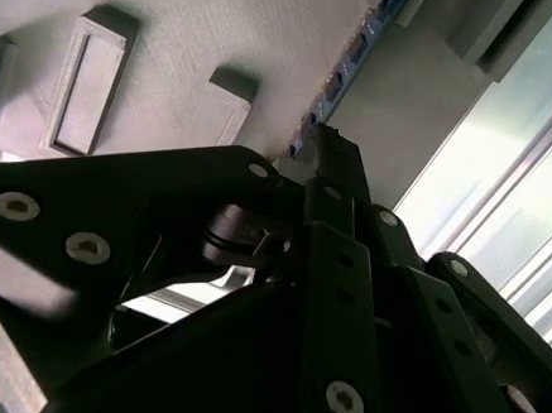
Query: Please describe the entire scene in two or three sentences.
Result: A black mechanical gripper with visible screws fills much of the foreground. Beyond it is a grey surface bearing rectangular grey pieces, one of which has a recessed face, along with a narrow blue strip that has dark markings. A bright, pale area with straight lines appears on the right.
Query: What's the range from the camera to pixel (22,278)? [inches] A rough figure will do. Say it as you would aloud.
Result: Three inches.
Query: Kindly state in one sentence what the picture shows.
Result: The picture shows a close view of a black robotic gripper above a grey surface with rectangular grey pieces and a thin blue strip near the gripper's tip.
Query: Range to the grey holder @ (235,86)? [inches] A rough figure will do. Say it as you would aloud.
Result: Seven inches.
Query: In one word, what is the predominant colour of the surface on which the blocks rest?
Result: Grey
Query: Distance of the grey holder @ (235,86) relative to pixel (517,119)? [inches] A rough figure will do. Say it as you would aloud.
Result: Four inches.
